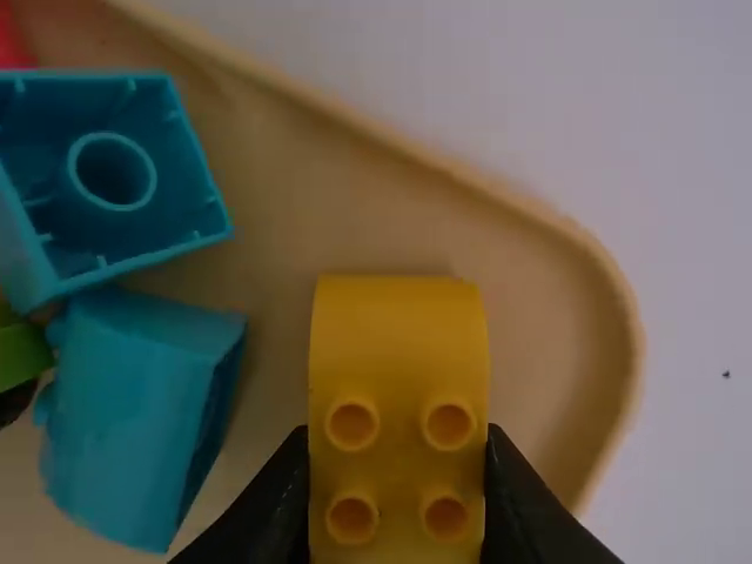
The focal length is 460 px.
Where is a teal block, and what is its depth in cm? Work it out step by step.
Position in the image: (213, 229)
Opposite edges: (115, 74), (115, 275)
Span in the image = 275 − 74 = 201 px
Physical span ≈ 3.5 cm
Depth = focal length × physical span ÷ span in the image = 460 × 3.5 ÷ 201 = 8.0 cm
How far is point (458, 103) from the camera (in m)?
0.101
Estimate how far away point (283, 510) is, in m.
0.065
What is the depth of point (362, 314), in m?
0.083
